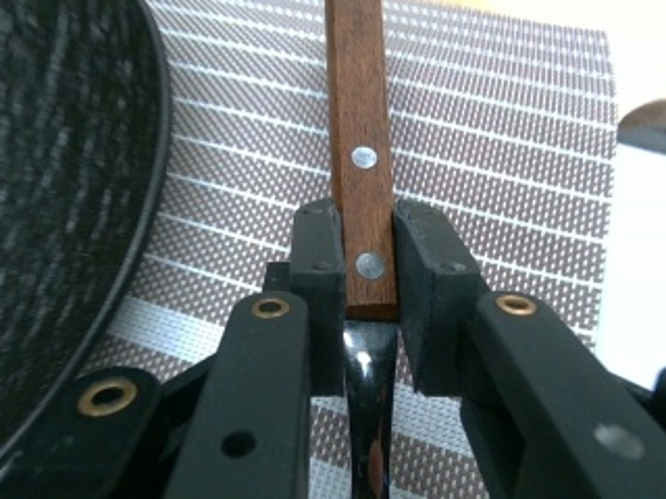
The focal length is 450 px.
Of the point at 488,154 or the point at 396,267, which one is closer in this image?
the point at 396,267

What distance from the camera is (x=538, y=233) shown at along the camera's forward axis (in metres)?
0.12

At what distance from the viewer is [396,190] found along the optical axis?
129mm

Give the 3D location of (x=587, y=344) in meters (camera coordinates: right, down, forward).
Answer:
(0.063, 0.023, 0.111)

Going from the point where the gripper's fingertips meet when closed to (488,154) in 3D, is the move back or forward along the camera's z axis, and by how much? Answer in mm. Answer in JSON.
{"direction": "forward", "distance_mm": 19}

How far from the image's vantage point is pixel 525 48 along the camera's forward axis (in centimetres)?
15.6

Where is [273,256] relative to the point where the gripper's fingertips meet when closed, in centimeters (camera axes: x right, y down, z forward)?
(-2.5, -0.4, 1.2)

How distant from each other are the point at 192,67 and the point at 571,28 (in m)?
0.14

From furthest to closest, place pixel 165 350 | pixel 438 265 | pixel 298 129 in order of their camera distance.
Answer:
pixel 298 129 → pixel 165 350 → pixel 438 265

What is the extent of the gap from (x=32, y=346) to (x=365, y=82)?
0.322 feet

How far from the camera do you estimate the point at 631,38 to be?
16.9 cm

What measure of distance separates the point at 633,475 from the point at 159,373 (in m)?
0.10

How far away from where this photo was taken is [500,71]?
147 mm

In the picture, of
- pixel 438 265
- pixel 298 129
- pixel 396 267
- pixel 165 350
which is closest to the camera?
pixel 438 265

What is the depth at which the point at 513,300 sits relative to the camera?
73mm

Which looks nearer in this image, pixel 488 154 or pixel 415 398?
pixel 415 398

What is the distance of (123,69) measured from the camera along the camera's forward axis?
124 mm

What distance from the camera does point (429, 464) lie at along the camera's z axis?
10.4cm

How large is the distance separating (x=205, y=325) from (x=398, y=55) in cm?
10.7

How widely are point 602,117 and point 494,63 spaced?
0.04m

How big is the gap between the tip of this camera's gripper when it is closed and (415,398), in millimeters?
31

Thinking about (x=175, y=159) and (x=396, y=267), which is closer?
(x=396, y=267)

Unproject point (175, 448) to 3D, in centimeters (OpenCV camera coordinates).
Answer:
(-2.1, 2.7, 6.2)

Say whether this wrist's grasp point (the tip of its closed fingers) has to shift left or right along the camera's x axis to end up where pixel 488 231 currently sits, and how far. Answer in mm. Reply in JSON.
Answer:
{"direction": "right", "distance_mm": 33}

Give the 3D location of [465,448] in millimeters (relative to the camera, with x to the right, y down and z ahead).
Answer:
(31, 46, 105)

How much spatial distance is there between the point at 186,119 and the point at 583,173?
119 millimetres

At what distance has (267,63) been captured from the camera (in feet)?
0.49
